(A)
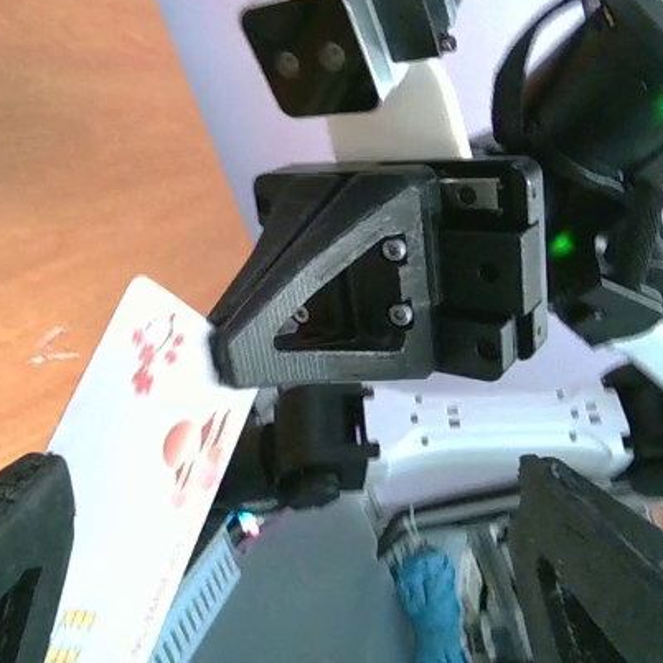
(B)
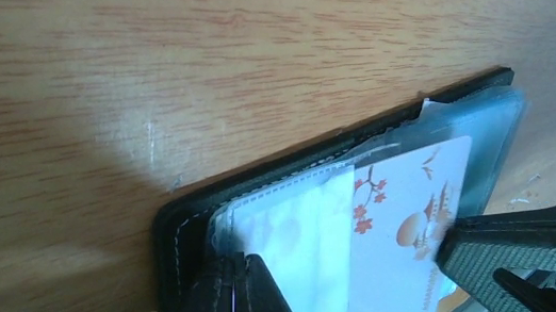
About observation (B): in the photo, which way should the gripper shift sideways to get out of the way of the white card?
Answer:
left
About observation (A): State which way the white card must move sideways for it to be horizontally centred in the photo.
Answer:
right
